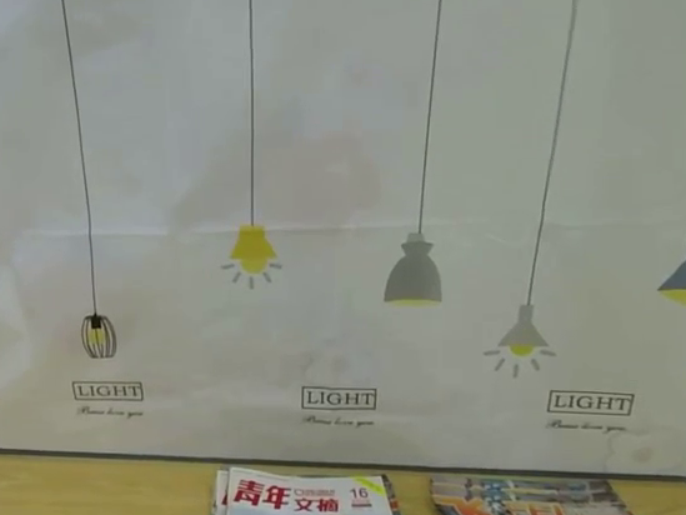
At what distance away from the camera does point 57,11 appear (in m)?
0.613

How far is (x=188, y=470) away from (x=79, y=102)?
0.518m

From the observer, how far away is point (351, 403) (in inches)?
30.87

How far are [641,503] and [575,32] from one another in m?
0.580

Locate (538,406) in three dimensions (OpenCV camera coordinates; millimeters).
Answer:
(229, 201, 813)

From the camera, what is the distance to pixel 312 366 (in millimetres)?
764

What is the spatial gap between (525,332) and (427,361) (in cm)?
11.5

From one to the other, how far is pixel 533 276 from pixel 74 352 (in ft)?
1.799

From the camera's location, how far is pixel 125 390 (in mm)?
755

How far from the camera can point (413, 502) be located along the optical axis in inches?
29.27

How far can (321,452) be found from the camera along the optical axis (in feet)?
2.634

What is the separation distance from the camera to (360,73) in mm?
693

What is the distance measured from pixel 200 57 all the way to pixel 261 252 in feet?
0.793

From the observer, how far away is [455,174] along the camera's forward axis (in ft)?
2.412

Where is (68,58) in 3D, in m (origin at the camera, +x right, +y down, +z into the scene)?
(-0.284, -0.233, 0.629)

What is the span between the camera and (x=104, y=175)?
2.193 ft

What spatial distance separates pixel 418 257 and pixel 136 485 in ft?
1.528

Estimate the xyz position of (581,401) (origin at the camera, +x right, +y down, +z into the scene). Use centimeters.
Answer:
(27.5, 19.2, 81.4)
